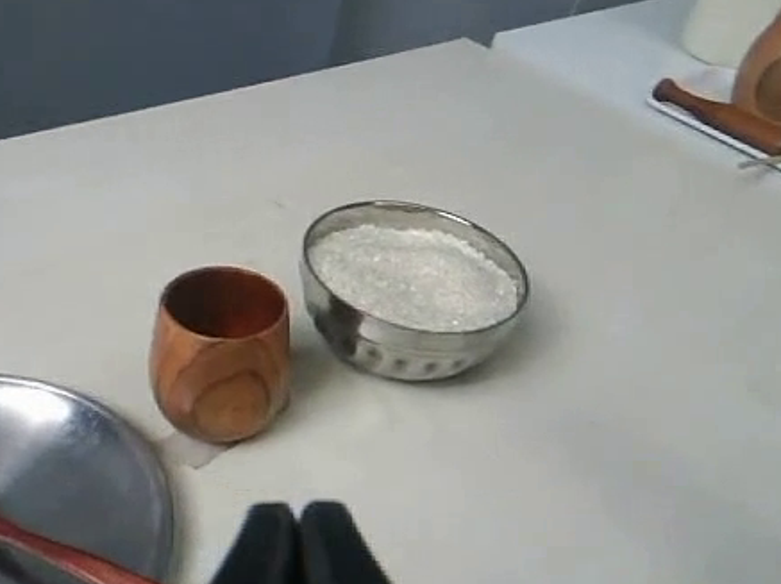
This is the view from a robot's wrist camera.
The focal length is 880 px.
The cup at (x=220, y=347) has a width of 7.1cm.
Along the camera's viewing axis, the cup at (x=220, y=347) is 42.9cm out.
